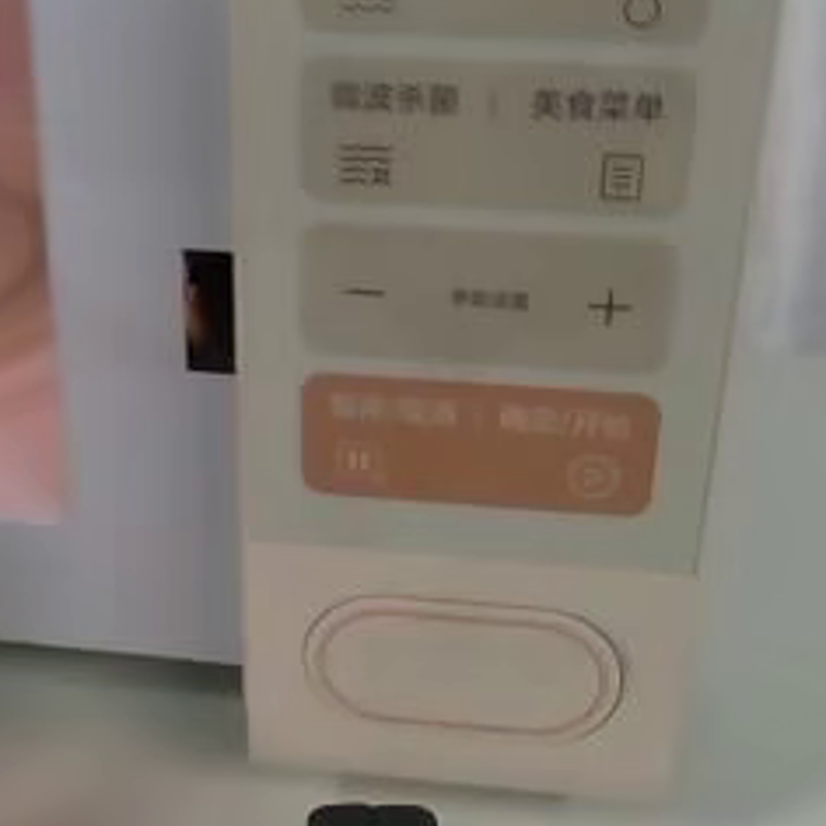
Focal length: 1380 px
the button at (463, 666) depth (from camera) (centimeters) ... 25.0
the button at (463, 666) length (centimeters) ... 5.7
